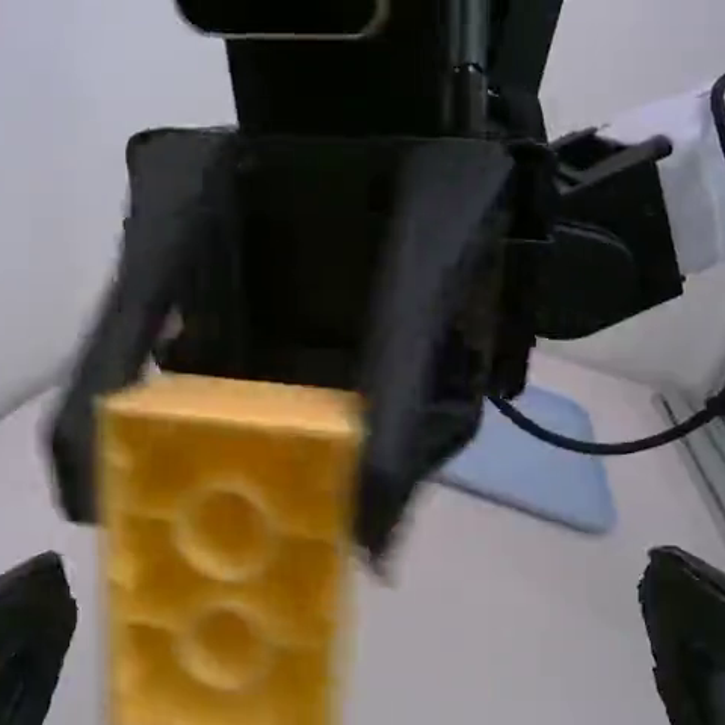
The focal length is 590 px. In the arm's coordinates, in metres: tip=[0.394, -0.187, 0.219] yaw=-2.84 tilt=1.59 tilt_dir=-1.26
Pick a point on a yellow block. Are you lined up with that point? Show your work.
Yellow block: pixel (227, 475)
Going straight down, the gripper lands at: (358, 582)
Gap right in the picture ≈ -0.021 m
Gap up in the picture ≈ -0.014 m (measured in the arm's xy plane; from this camera angle, the point appears above the landing spot)
Picture right, in the arm's axes = (cos(yaw), sin(yaw)) = (cos(-2.84), sin(-2.84)) = (-0.955, -0.297)
Picture up, in the arm's axes = (-sin(yaw), cos(yaw)) = (0.297, -0.955)
Move = gap right × picture right + gap up × picture up = -0.021 × (-0.955, -0.297) + (-0.014) × (0.297, -0.955) = (0.016, 0.020) m
New position = tip + move = (0.394, -0.187) + (0.016, 0.020) = (0.410, -0.167) m
Distance to move = √(0.016² + 0.020²) = 0.026 m
Lined up (within 0.02 m)? 0.026 ≥ 0.02, so no
